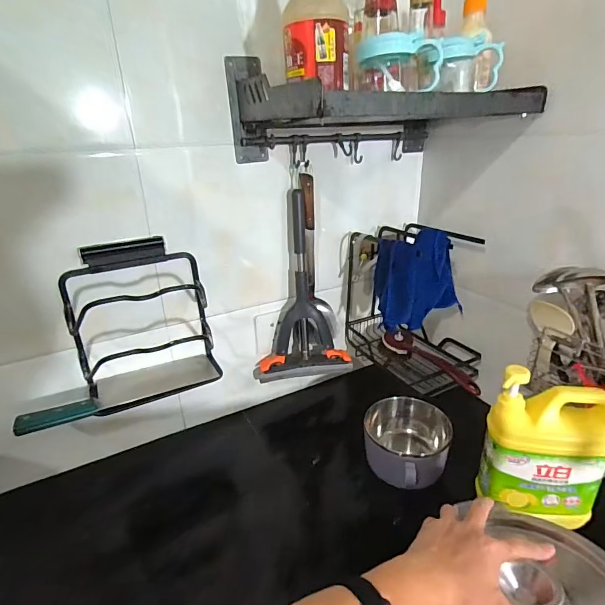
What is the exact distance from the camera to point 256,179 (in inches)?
27.58

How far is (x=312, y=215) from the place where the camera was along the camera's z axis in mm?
740

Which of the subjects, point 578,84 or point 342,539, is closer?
point 578,84

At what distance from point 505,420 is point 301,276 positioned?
16.52 inches

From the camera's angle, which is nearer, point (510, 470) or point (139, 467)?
point (510, 470)

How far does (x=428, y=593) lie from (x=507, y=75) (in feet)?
2.408

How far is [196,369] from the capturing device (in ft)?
2.392

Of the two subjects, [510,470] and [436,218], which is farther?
[436,218]

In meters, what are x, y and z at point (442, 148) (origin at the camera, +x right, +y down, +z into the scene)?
(0.278, -0.305, 0.778)

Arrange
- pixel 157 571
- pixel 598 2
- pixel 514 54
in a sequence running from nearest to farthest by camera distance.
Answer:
pixel 598 2 < pixel 514 54 < pixel 157 571

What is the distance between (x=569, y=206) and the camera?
0.626 m

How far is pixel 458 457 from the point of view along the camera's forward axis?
0.956 m

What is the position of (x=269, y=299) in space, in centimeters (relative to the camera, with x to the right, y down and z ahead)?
(-6.6, -0.6, 79.4)

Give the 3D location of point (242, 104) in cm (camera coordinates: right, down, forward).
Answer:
(-9.7, -32.0, 63.5)

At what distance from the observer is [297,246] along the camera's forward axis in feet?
2.436

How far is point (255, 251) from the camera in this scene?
748mm

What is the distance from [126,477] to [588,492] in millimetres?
749

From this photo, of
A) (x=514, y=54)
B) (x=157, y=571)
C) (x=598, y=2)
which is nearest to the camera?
(x=598, y=2)

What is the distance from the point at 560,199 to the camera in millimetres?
637

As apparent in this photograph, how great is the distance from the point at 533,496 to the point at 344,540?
56.2 centimetres

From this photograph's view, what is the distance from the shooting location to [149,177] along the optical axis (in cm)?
61.1

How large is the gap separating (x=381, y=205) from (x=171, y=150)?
44.1 cm
